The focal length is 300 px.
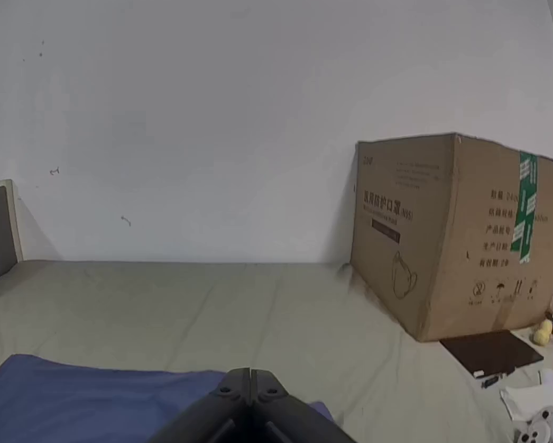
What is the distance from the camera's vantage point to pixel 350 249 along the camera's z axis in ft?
4.093

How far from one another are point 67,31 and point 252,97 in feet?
2.914

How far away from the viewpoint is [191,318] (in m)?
0.725

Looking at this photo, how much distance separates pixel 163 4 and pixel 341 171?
1000mm

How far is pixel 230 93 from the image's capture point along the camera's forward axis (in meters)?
1.073

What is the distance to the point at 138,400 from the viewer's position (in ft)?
1.376

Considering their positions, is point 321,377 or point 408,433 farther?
point 321,377

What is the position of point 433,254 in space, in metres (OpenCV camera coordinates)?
(0.369, 0.071, 0.647)

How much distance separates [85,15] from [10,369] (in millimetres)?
1341

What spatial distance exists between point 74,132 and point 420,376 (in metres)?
1.420

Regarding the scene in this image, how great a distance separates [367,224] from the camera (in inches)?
42.26

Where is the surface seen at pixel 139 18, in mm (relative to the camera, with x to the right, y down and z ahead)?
(-526, -840, 966)

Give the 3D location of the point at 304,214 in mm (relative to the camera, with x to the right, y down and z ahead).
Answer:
(111, -28, 1200)

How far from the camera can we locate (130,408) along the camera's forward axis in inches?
15.64

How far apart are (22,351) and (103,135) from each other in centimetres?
87.2

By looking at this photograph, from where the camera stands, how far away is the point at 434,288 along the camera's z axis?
2.080 feet

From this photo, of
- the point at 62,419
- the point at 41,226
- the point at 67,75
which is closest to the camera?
the point at 62,419

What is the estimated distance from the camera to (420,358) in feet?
1.941

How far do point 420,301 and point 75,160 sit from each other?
1.324 m

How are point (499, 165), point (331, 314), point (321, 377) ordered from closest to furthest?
point (321, 377)
point (499, 165)
point (331, 314)

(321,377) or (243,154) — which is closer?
(321,377)

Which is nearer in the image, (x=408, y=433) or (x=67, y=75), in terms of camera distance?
(x=408, y=433)

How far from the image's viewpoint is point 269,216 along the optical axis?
1185mm
